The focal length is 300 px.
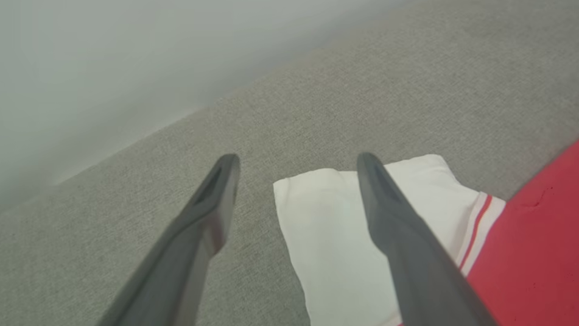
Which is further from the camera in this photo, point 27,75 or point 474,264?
point 27,75

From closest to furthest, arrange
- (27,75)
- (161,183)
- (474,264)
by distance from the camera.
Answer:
(474,264), (161,183), (27,75)

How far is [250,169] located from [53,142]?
34.7 cm

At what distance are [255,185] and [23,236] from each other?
0.687 feet

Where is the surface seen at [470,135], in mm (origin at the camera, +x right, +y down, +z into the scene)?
(155, -23, 244)

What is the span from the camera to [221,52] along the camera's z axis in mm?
450

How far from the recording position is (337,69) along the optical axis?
0.308 meters

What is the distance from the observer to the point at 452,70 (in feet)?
0.924

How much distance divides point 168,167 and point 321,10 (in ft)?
1.195

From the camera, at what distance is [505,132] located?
24.1cm

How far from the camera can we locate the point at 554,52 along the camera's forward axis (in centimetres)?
27.6

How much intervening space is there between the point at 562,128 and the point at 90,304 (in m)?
0.401

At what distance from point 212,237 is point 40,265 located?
0.252m

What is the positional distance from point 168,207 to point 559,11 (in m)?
0.469

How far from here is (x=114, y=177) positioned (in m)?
0.286

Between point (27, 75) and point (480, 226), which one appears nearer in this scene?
point (480, 226)

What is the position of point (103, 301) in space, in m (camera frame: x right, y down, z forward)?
(-0.133, 0.099, 0.226)

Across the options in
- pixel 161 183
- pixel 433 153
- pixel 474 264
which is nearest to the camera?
pixel 474 264

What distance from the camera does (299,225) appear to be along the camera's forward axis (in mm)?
229

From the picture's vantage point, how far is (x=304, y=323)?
199 millimetres

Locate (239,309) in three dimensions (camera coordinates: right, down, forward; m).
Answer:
(-0.033, 0.098, 0.209)

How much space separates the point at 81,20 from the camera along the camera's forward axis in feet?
1.079

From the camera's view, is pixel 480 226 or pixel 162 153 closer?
pixel 480 226
